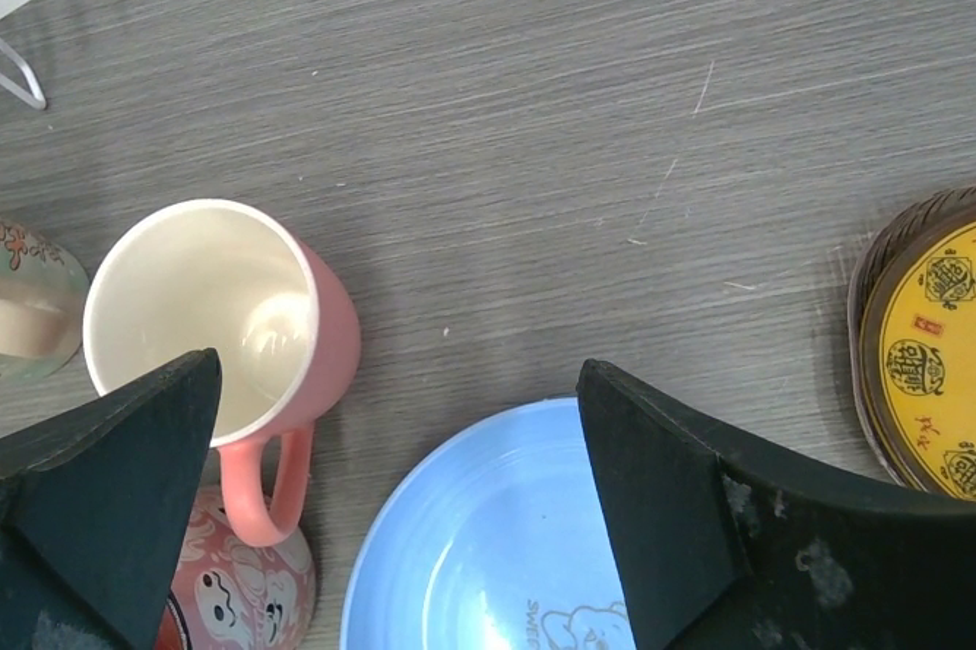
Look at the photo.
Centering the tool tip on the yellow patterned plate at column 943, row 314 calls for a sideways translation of 219 mm right.
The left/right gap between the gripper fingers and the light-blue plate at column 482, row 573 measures 35 mm right.
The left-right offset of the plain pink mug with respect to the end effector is 76 mm left.
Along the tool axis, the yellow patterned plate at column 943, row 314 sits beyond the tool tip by 75 mm.
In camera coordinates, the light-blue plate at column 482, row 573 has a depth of 265 mm.
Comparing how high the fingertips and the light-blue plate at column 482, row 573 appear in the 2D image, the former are higher.
